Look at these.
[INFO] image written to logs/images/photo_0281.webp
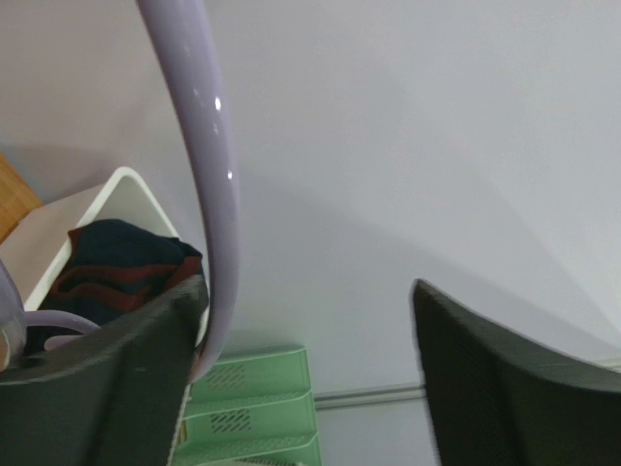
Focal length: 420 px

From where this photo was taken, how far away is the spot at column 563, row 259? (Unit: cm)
About 68.1 centimetres

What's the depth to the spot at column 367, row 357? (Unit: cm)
About 85.8 centimetres

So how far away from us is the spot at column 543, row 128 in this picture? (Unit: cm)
About 54.1 centimetres

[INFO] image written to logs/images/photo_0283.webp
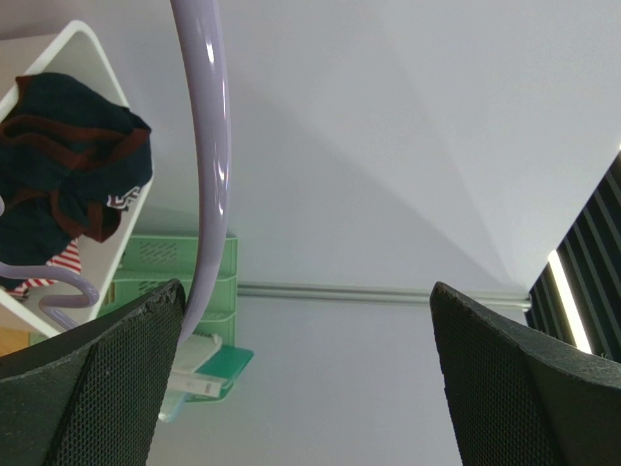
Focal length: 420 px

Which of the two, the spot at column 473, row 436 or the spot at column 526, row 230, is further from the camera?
The spot at column 526, row 230

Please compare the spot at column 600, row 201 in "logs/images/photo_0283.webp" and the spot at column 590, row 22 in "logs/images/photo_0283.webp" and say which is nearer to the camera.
The spot at column 590, row 22 in "logs/images/photo_0283.webp"

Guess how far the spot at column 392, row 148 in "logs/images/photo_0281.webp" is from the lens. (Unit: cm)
About 56.3 centimetres

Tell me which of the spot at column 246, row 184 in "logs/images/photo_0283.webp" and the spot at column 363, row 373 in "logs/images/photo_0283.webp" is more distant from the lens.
The spot at column 363, row 373 in "logs/images/photo_0283.webp"

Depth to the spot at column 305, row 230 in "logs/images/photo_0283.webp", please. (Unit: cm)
About 87.2 centimetres

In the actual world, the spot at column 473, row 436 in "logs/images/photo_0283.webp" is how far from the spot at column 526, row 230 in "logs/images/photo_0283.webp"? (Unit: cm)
About 81.9 centimetres

